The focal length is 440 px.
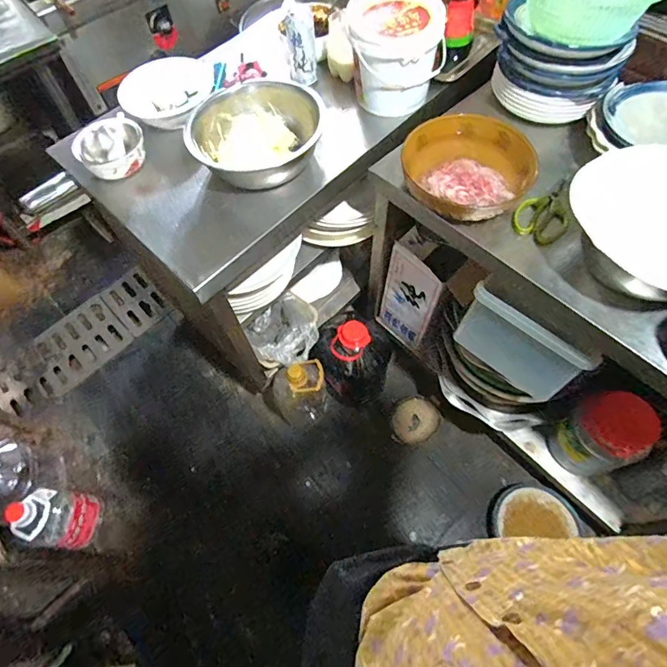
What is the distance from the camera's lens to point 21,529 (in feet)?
3.54

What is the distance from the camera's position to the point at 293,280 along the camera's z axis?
1.28 meters

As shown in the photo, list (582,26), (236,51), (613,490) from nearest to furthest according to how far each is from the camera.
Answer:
(582,26)
(236,51)
(613,490)

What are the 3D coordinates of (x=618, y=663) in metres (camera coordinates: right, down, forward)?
(0.127, 0.146, 0.215)

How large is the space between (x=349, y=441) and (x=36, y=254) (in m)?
1.56

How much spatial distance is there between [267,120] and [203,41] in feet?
3.95

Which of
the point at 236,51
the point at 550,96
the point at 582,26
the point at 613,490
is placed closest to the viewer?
the point at 582,26

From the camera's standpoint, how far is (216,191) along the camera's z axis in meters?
0.90

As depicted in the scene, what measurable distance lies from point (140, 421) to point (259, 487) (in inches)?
18.61

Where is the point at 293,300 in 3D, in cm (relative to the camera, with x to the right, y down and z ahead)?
(-12.4, -10.7, 134.1)

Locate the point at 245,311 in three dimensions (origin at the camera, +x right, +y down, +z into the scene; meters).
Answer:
(-0.219, -0.060, 1.072)

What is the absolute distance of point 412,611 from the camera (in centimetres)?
38.4

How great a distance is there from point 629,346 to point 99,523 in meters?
1.44

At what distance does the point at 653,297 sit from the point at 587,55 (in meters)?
0.52

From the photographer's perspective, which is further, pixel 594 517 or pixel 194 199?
pixel 594 517

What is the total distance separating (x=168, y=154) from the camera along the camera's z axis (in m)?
1.01

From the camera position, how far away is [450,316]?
1.17m

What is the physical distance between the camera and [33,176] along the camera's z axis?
191.9cm

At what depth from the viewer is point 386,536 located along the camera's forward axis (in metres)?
1.37

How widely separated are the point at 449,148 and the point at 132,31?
1437mm

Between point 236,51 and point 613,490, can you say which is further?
point 613,490

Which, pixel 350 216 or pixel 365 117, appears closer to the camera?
pixel 365 117

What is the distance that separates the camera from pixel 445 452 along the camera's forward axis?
56.36 inches
